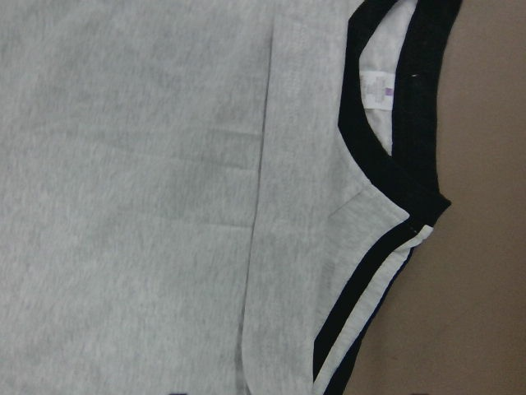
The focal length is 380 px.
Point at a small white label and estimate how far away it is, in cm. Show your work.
Position in the image: (376, 84)
Edges: (377, 71), (377, 109)
Size in the image = 109 - 71 = 38 px
Actual size: about 2.5 cm
Depth = focal length * actual size / size in the image = 380 * 2.5 / 38 = 25.0 cm
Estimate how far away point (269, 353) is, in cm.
24.0
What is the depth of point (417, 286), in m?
0.239
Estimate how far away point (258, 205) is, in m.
0.252
